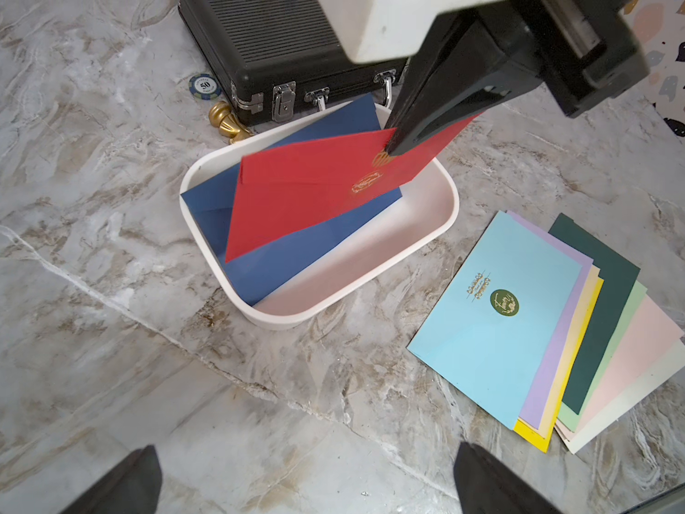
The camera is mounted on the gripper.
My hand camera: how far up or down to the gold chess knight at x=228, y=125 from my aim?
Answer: up 8.3 centimetres
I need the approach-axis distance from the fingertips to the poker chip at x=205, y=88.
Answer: 37.3 centimetres
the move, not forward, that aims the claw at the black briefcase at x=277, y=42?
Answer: left 3.2 centimetres / up 15.7 centimetres
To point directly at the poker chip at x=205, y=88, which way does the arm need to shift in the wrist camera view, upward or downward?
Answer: up
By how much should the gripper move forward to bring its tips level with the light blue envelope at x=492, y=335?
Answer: 20.4 centimetres
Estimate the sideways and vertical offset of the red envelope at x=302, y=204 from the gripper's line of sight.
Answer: left 0.4 centimetres / up 4.0 centimetres
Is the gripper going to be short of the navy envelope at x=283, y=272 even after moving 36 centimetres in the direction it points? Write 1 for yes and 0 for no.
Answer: 0
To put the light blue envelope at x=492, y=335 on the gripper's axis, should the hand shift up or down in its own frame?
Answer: down
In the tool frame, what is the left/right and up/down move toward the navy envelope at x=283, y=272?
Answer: left 2.4 centimetres / down 3.6 centimetres
